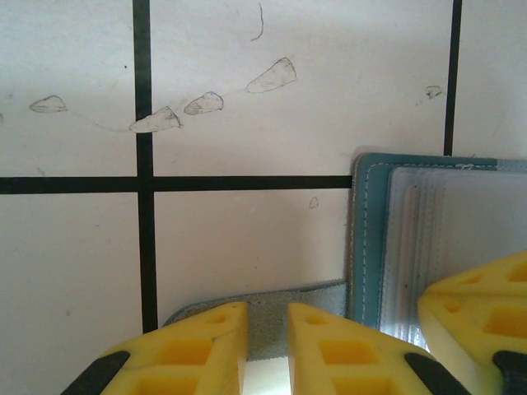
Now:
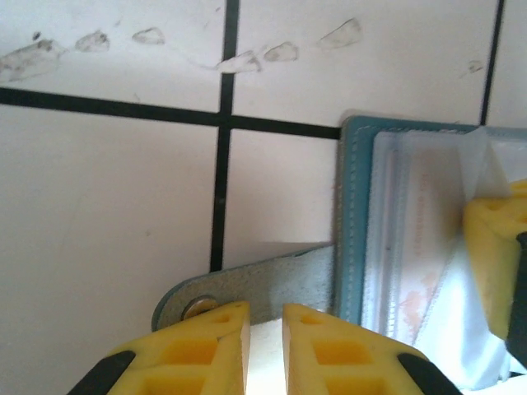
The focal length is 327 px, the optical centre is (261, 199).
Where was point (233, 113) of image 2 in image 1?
[154, 174]
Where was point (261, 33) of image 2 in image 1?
[178, 86]
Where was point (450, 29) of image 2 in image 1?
[400, 55]
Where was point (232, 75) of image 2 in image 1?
[149, 134]
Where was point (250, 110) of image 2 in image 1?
[173, 169]
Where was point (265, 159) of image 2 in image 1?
[196, 220]
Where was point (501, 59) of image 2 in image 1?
[461, 81]
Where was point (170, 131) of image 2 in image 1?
[83, 202]
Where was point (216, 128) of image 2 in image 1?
[136, 193]
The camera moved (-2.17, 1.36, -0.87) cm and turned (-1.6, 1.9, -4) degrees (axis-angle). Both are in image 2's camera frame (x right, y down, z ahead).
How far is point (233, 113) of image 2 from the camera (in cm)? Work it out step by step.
Same point in image 1: (154, 174)
Lens distortion: small
Corrected for the turn = (154, 174) rotated by (1.6, -1.9, 4) degrees = (144, 157)
Parallax in x = 144 - 233 = -89 px
Pixels from centre = 144 - 261 = -117 px
Depth = (focal length * move right - pixels from centre * move ahead) / parallax = (327 * (-2.17) - (-117) * (-0.87)) / (-89) = (-709.59 - 101.79) / (-89) = -811.38 / (-89) = 9.1 cm
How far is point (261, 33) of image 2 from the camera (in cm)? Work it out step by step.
Same point in image 1: (178, 86)
Lens distortion: small
Corrected for the turn = (178, 86) rotated by (1.6, -1.9, 4) degrees = (174, 69)
Parallax in x = 174 - 261 = -87 px
Pixels from centre = 174 - 261 = -87 px
Depth = (focal length * move right - pixels from centre * move ahead) / parallax = (327 * (-2.17) - (-87) * (-0.87)) / (-87) = (-709.59 - 75.69) / (-87) = -785.28 / (-87) = 9.0 cm
